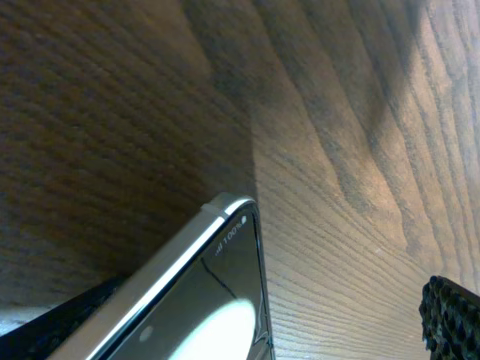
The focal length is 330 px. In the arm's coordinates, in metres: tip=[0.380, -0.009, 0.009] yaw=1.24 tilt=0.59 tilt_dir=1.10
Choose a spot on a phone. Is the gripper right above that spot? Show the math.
Phone: pixel (186, 311)
Where the gripper would land: (247, 260)
Gap right in the image: about -0.024 m
Gap up in the image: about 0.003 m
Image right, in the arm's axes = (cos(yaw), sin(yaw)) = (cos(1.24), sin(1.24)) = (0.325, 0.946)
Image up, in the arm's axes = (-sin(yaw), cos(yaw)) = (-0.946, 0.325)
Move = gap right * image right + gap up * image up = -0.024 * (0.325, 0.946) + 0.003 * (-0.946, 0.325) = (-0.011, -0.022) m
Target = tip + move = (0.380, -0.009) + (-0.011, -0.022) = (0.369, -0.031) m
Distance to move = sqrt((-0.011)^2 + (-0.022)^2) = 0.025 m
Lined up (within 0.02 m)? 0.025 >= 0.02, so no
